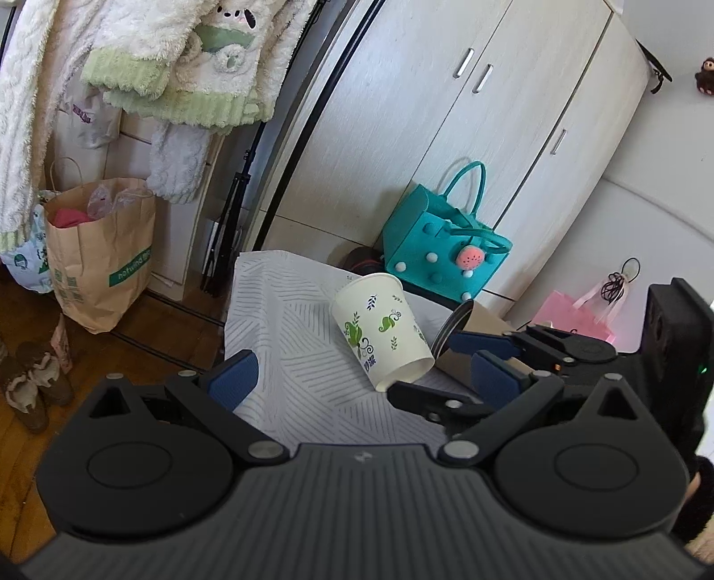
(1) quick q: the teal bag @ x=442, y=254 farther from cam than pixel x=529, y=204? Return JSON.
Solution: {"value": false}
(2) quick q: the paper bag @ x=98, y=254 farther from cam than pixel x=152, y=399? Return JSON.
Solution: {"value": true}
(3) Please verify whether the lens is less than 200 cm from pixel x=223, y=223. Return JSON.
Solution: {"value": true}
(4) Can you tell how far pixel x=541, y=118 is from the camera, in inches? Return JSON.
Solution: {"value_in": 32.7}
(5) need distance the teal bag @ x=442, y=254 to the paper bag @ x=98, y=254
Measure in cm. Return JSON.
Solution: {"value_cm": 82.0}
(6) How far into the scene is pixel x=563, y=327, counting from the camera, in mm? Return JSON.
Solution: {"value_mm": 950}
